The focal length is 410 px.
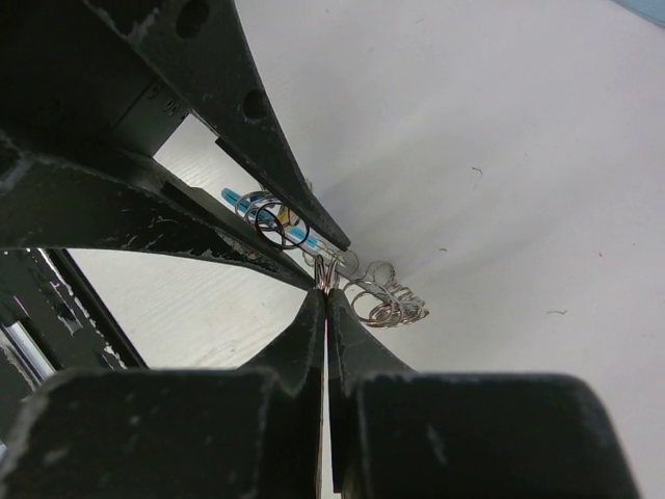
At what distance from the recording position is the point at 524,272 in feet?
1.074

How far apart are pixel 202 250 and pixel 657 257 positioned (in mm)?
373

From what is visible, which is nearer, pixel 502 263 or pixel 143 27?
pixel 143 27

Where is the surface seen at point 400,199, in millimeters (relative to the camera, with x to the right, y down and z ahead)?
(53, -40, 317)

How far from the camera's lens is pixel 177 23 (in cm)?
6.7

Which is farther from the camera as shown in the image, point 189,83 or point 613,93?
point 613,93

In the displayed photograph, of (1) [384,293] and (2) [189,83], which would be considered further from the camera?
(1) [384,293]

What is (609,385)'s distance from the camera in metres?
0.340

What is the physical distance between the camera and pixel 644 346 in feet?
1.109

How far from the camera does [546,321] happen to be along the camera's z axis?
332 mm

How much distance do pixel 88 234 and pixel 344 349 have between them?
6.1 cm

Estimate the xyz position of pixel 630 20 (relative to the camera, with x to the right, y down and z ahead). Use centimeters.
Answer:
(23.1, -17.9, 31.3)

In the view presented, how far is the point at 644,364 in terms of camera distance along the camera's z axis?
0.339m

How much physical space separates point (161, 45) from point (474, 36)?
30.6 cm

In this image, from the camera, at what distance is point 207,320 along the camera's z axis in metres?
0.320

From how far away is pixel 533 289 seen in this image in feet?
1.079

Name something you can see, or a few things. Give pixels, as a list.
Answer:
- keyring (383,303)

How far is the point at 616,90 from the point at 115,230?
37.5cm
